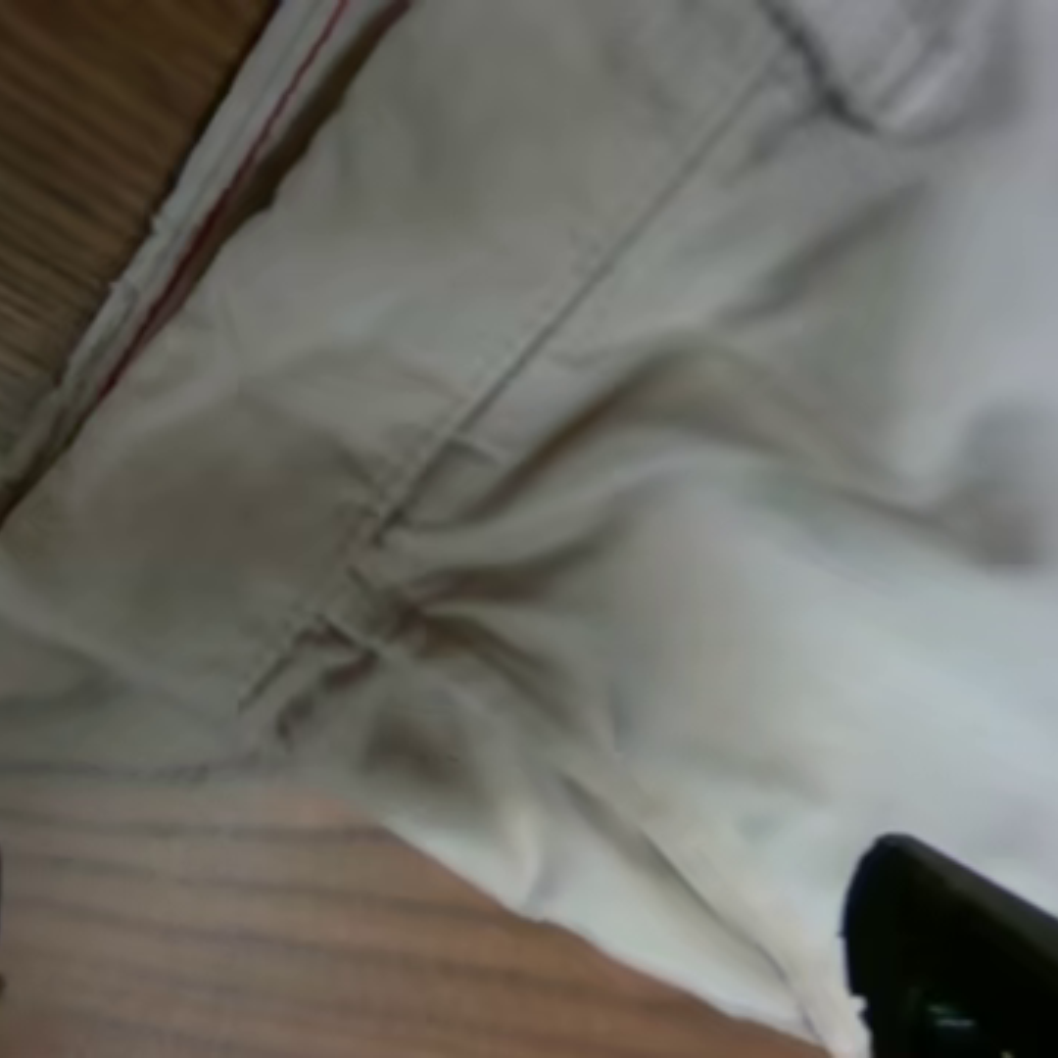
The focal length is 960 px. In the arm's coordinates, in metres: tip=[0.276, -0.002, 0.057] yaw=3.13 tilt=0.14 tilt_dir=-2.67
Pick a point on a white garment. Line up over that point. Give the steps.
White garment: at (709, 474)
Spot straight below the gripper: (380, 625)
Gap right in the image ≈ 0.049 m
Gap up in the image ≈ 0.022 m
Image right, in the arm's axes = (cos(yaw), sin(yaw)) = (cos(3.13), sin(3.13)) = (-1.000, 0.012)
Image up, in the arm's axes = (-sin(yaw), cos(yaw)) = (-0.012, -1.000)
Move = gap right * image right + gap up * image up = 0.049 * (-1.000, 0.012) + 0.022 * (-0.012, -1.000) = (-0.049, -0.021) m
New position = tip + move = (0.276, -0.002) + (-0.049, -0.021) = (0.227, -0.023) m
Distance to move = sqrt((-0.049)^2 + (-0.021)^2) = 0.053 m
Lined up to begin with (within 0.02 m)? 0.053 >= 0.02, so no
